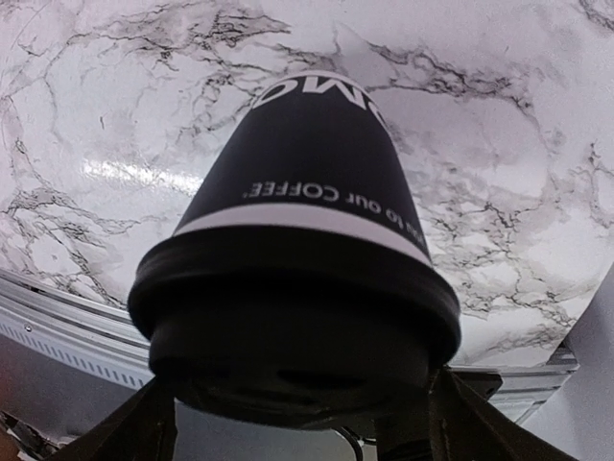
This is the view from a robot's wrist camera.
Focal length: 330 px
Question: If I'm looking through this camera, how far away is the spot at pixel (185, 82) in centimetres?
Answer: 15.8 cm

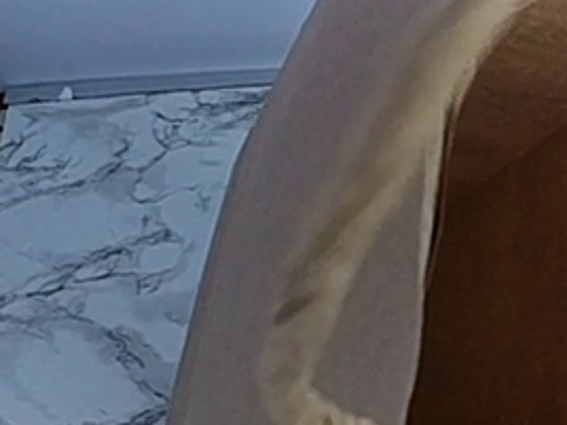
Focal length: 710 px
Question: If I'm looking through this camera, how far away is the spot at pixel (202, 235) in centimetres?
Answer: 56.9 cm

